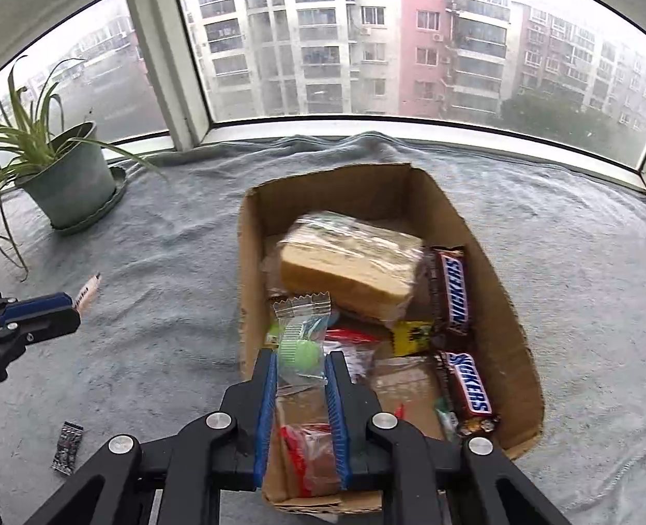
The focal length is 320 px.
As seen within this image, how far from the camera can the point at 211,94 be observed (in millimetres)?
423

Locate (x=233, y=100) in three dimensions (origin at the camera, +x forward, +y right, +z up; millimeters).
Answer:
(432, -132, 252)

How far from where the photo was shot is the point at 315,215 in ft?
0.873

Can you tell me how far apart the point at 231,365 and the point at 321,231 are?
12.6 centimetres

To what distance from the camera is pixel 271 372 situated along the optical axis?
101 mm

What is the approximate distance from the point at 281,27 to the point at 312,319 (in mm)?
404

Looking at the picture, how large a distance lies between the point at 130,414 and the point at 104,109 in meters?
0.519

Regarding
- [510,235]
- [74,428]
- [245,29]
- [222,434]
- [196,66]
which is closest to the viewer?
[222,434]

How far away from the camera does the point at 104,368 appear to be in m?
0.229

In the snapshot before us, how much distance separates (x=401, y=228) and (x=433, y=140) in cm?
19.2

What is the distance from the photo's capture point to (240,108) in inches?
17.43

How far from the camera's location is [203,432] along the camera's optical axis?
67mm

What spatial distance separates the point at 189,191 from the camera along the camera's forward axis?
1.265ft

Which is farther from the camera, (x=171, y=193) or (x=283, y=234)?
(x=171, y=193)

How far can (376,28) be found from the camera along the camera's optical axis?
1.103 feet

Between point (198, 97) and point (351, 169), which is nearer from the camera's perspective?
point (351, 169)

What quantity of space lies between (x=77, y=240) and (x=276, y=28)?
1.314 ft

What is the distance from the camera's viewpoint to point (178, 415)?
0.205 m

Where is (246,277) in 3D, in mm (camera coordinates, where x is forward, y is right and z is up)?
(219, -53, -10)

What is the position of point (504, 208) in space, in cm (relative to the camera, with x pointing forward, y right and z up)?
(33.6, 21.8, 6.6)

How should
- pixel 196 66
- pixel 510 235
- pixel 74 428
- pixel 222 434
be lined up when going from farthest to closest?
pixel 196 66, pixel 510 235, pixel 74 428, pixel 222 434

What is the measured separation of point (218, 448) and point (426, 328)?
19.6 centimetres

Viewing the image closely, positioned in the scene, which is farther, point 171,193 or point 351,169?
point 171,193
